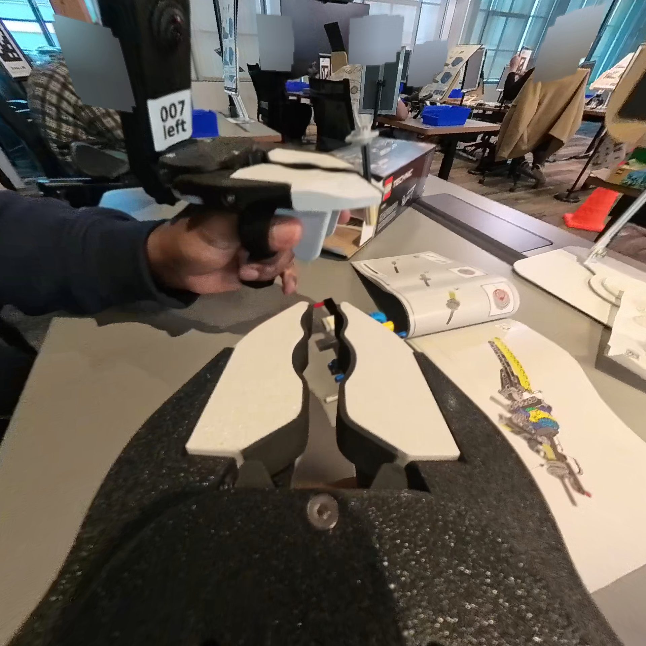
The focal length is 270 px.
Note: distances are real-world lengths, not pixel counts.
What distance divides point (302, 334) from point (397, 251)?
0.356m

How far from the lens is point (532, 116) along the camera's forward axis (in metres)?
2.789

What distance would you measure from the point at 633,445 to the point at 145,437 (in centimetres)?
31.3

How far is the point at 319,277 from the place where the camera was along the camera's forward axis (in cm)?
36.0

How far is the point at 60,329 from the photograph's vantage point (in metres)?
0.281

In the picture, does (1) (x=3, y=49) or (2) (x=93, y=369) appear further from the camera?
(1) (x=3, y=49)

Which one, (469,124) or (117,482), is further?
(469,124)

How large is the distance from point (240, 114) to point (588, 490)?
8.524 feet

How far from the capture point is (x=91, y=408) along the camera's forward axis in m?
0.218

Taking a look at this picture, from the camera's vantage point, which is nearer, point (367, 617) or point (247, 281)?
point (367, 617)

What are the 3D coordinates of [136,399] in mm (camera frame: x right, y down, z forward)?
(-154, 63, 225)

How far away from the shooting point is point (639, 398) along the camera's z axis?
0.772 feet

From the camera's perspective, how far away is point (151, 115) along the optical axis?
0.167 meters

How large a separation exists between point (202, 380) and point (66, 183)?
575 mm

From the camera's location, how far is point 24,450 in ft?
0.635

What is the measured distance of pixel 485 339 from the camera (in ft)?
0.860

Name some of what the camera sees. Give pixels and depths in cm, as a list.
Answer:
- open instruction booklet (437, 297): 27.0 cm

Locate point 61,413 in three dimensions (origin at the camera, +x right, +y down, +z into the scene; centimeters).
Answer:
(-20.7, 7.1, 21.4)
